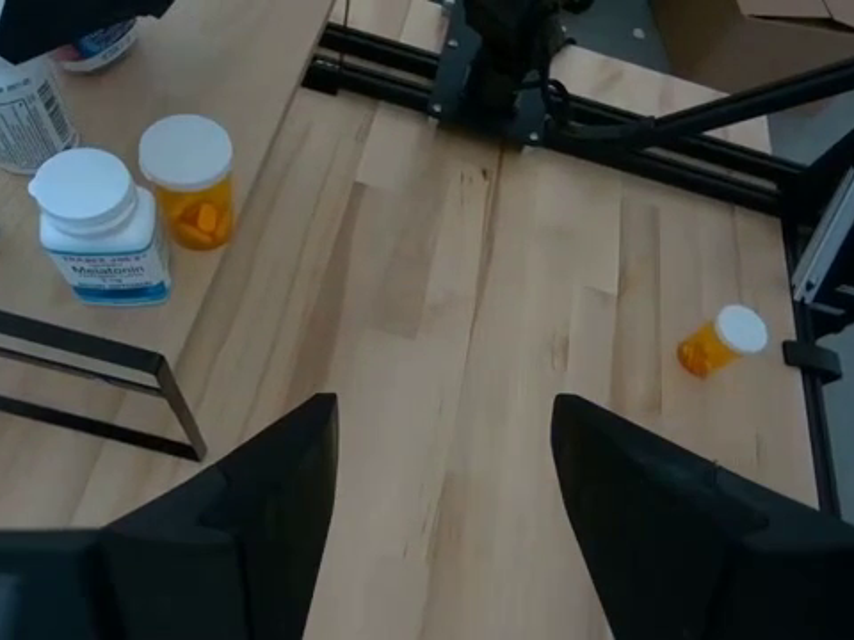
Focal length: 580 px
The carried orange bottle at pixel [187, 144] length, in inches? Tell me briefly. The real-world length of the carried orange bottle at pixel [187, 144] comes to approximately 2.8 in.
